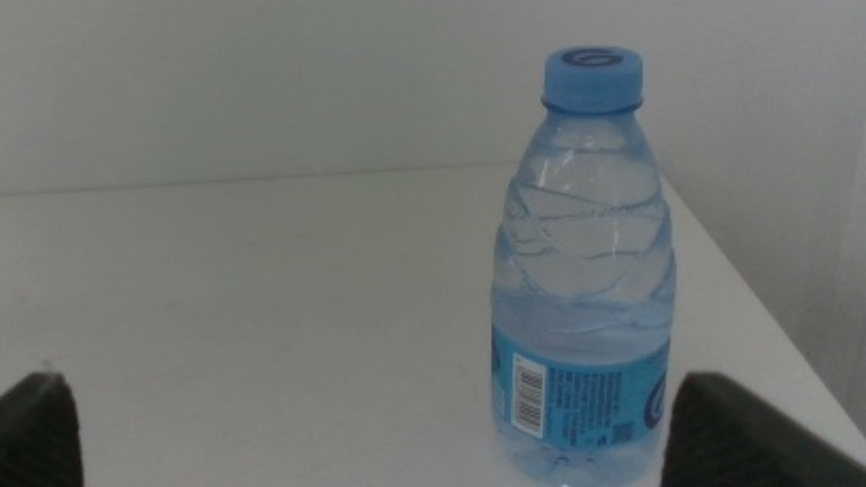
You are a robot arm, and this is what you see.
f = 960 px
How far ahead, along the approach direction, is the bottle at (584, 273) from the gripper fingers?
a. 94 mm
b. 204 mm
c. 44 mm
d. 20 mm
b
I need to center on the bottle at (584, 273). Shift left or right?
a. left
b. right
b
